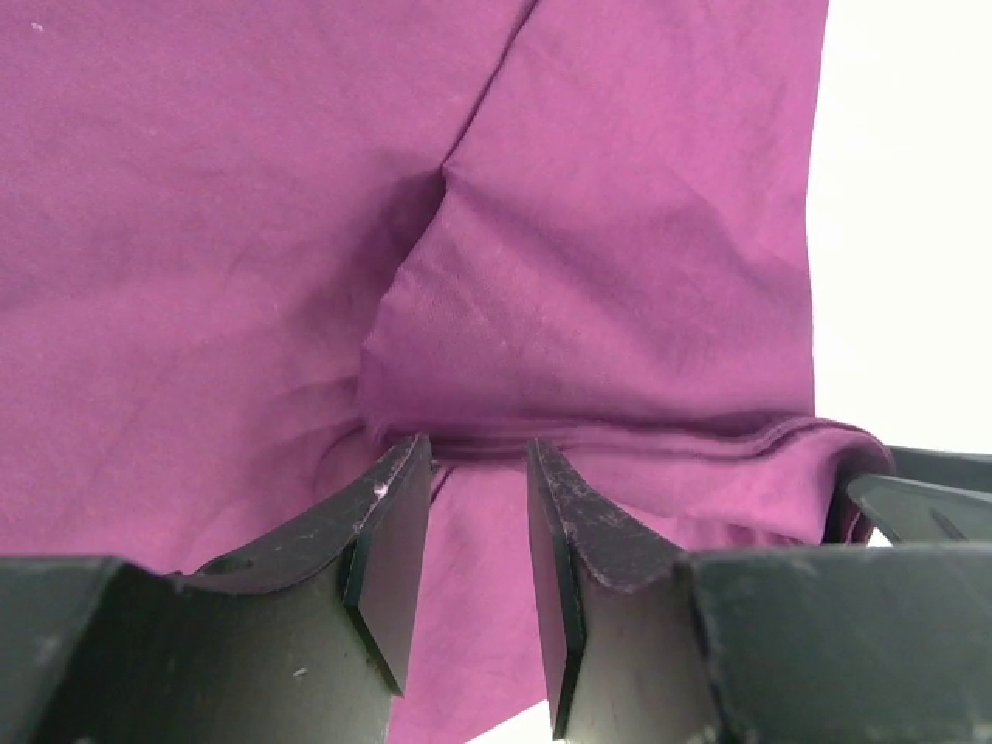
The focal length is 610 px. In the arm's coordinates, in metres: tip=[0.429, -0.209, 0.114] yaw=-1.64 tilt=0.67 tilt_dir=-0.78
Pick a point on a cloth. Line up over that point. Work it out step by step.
Cloth: at (538, 200)
Spot straight below the gripper: (380, 349)
Error right in the image ≈ 0.071 m
Error up in the image ≈ 0.045 m
Image right, in the arm's axes = (cos(yaw), sin(yaw)) = (cos(-1.64), sin(-1.64)) = (-0.069, -0.998)
Image up, in the arm's axes = (-sin(yaw), cos(yaw)) = (0.998, -0.069)
Move = error right * image right + error up * image up = 0.071 * (-0.069, -0.998) + 0.045 * (0.998, -0.069) = (0.040, -0.074) m
Target = tip + move = (0.429, -0.209) + (0.040, -0.074) = (0.469, -0.283) m
Distance to move = sqrt(0.040^2 + (-0.074)^2) = 0.084 m
Already lined up (within 0.02 m)? 0.084 >= 0.02, so no
